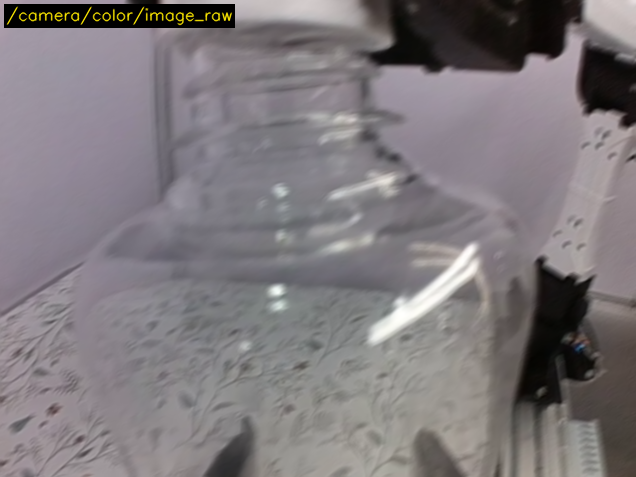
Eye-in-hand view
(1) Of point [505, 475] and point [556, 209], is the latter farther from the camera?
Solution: yep
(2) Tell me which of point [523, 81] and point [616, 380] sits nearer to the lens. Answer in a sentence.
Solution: Between point [523, 81] and point [616, 380], the lens is nearest to point [616, 380].
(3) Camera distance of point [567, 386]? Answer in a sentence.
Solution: The distance between the camera and point [567, 386] comes out to 44.5 cm.
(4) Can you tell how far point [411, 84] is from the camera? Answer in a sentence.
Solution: Along the camera's viewing axis, point [411, 84] is 62.0 cm out.
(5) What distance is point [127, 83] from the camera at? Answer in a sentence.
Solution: Point [127, 83] sits 70.2 cm from the camera.
